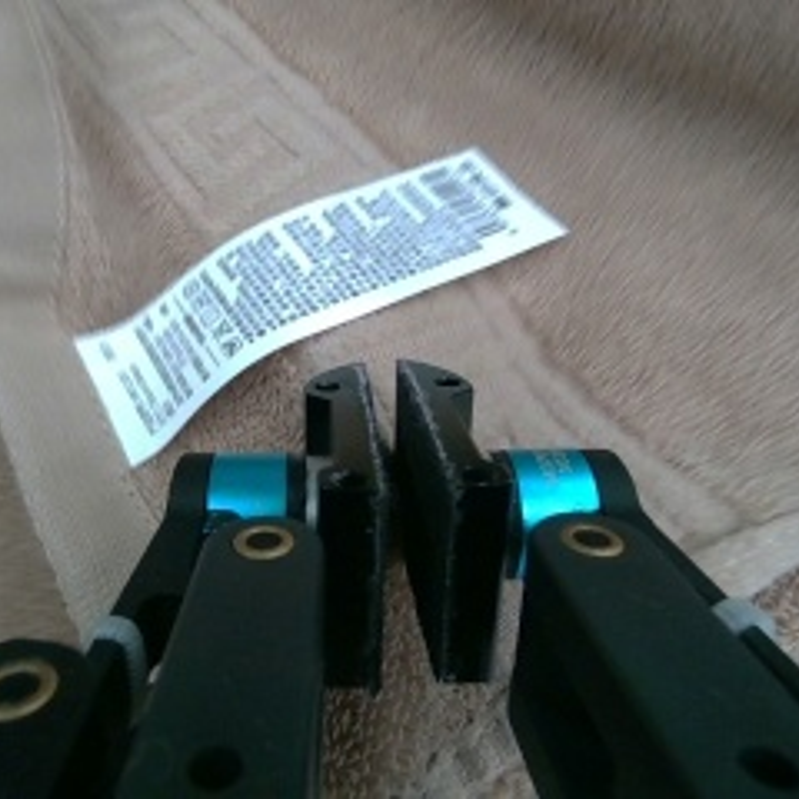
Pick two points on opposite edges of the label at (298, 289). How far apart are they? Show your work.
Actual span ~ 11.5 cm
Endpoints: (101, 396), (508, 176)
Span in the image = sqrt((508 - 101)**2 + (396 - 176)**2) = 463 px
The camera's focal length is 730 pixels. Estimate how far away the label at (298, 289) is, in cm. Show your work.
Depth = focal length * actual span / span in the image = 730 * 11.5 / 463 = 18.1 cm
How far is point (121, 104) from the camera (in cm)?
20.6
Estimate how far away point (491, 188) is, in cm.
18.5
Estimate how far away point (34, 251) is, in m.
0.179
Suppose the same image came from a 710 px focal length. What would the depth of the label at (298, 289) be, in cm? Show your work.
Depth = focal length * actual span / span in the image = 710 * 11.5 / 463 = 17.6 cm
